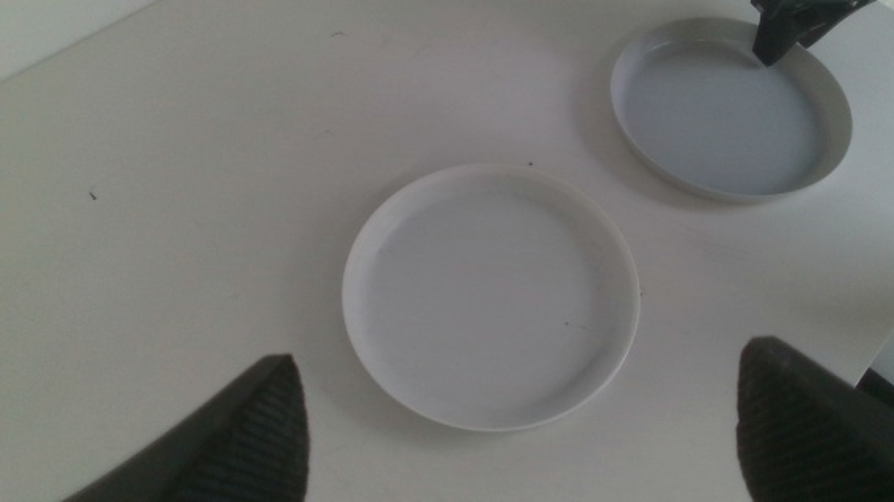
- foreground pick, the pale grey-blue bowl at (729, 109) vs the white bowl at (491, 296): The white bowl.
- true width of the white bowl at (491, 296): 191 mm.
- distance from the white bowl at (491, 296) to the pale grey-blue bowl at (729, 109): 270 mm.
